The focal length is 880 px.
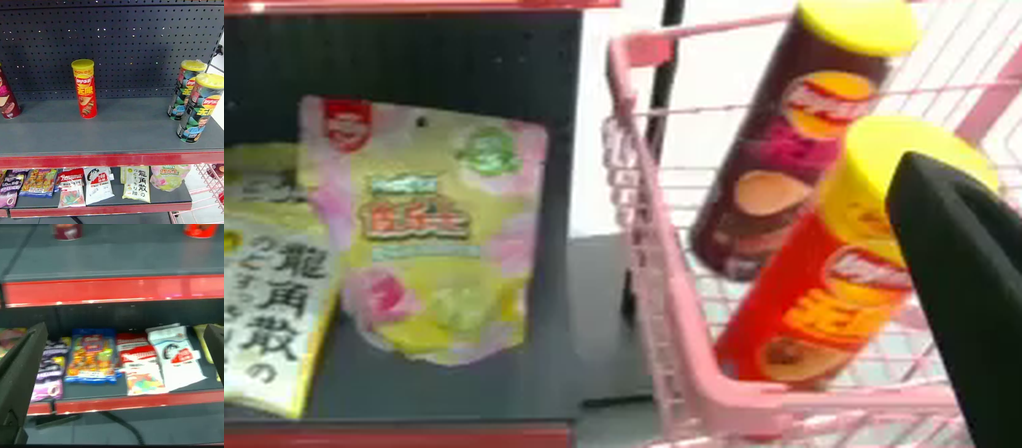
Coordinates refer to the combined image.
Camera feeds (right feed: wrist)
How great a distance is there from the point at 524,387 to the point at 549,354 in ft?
0.114

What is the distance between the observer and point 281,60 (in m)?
0.732

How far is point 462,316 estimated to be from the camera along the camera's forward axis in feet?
2.106

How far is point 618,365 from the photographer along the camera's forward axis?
1.263m

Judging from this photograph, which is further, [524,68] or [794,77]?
[524,68]

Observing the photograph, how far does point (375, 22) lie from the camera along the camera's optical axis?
28.21 inches

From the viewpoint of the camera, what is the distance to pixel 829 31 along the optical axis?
1.664 feet

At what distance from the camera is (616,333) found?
4.236 feet

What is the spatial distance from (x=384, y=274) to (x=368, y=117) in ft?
0.379

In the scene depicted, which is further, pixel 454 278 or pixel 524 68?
pixel 524 68

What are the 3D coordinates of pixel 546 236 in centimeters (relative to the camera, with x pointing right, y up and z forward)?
(-6.7, -1.1, 74.4)

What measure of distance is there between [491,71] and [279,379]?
1.031 ft

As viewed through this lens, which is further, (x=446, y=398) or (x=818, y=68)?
(x=446, y=398)

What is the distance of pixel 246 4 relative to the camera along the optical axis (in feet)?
1.100

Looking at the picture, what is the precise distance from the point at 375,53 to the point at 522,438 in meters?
0.343

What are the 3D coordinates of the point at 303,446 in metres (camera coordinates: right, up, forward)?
(-0.236, -0.165, 0.630)

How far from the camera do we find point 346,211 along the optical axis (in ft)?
1.965
